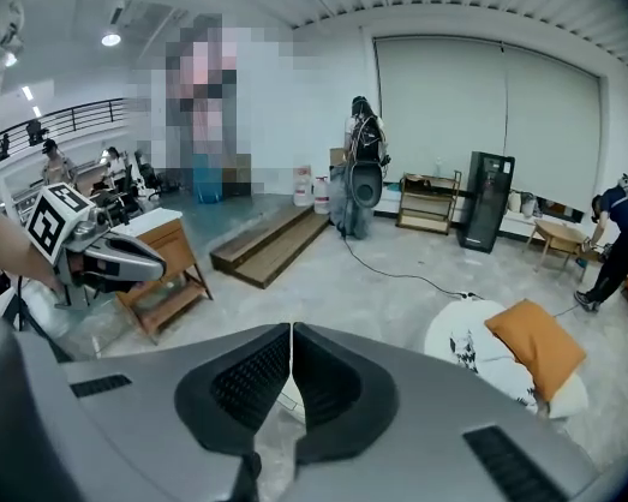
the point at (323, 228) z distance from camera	2.34 m
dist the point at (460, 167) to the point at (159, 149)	7.96 m
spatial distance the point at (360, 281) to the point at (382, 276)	0.20 m
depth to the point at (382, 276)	1.54 m
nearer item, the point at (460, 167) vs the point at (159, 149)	the point at (460, 167)
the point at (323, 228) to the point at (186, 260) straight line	1.65 m
